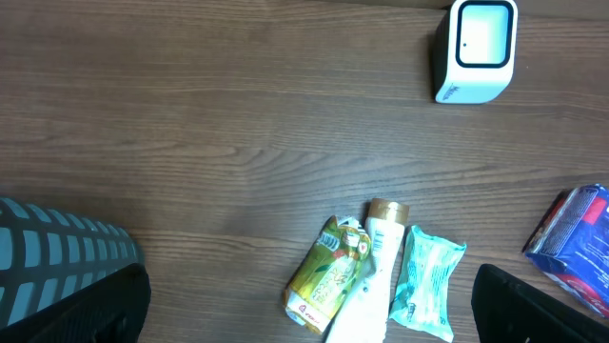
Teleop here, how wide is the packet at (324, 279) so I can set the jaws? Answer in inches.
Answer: 2.6 inches
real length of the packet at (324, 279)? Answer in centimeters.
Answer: 13.5 centimeters
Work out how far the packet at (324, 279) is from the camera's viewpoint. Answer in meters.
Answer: 0.362 meters
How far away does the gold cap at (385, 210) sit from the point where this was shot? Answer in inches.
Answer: 14.8 inches
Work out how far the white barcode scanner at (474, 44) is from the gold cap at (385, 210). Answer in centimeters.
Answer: 24.8 centimeters
